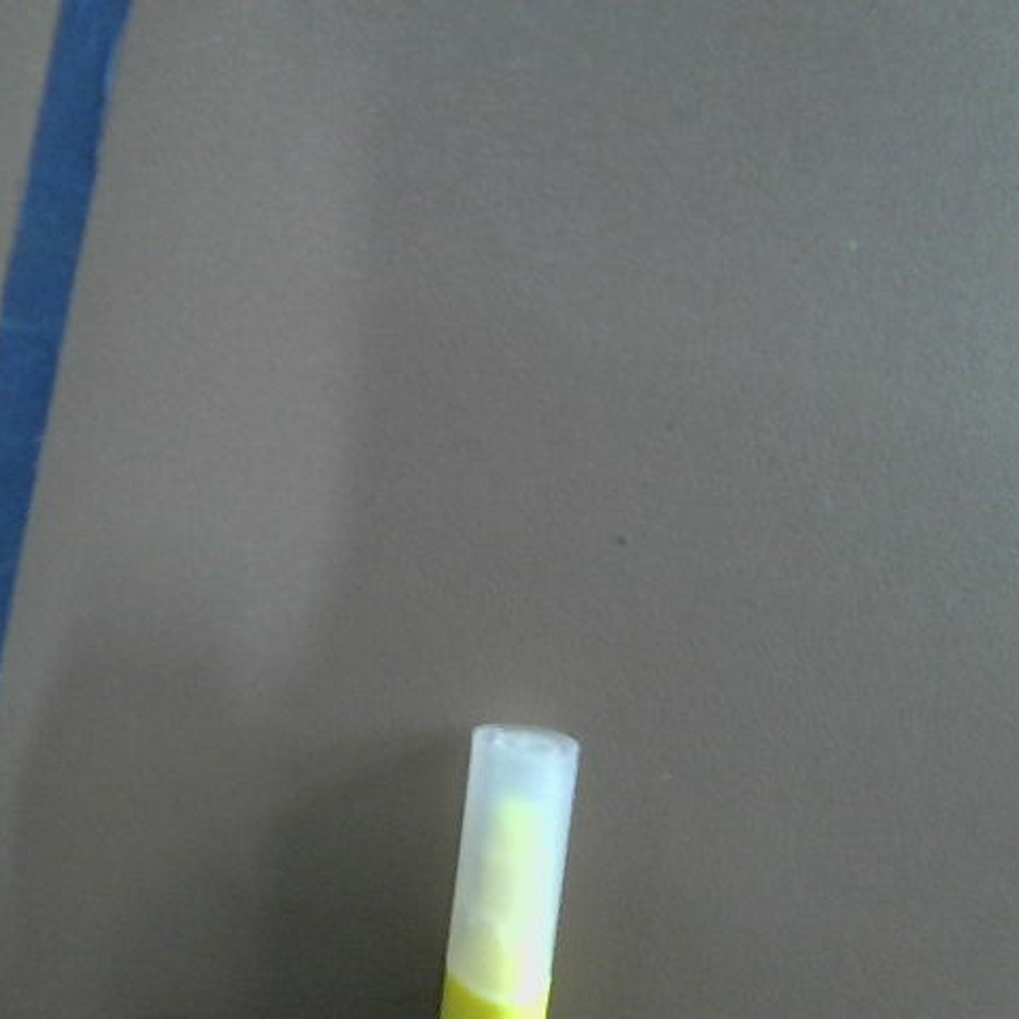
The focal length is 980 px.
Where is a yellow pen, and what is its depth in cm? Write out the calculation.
Pixel: (521, 769)
Opposite edges: (456, 869), (562, 881)
Apparent size = √((562 − 456)² + (881 − 869)²) = 107 px
True size ≈ 1.6 cm
Depth = focal length × true size / apparent size = 980 × 1.6 / 107 = 14.7 cm
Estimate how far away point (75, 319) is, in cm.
14.7
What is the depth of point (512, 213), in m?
0.147
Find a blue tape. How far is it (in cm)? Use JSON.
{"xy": [49, 234], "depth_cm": 14.6}
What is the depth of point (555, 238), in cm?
14.7
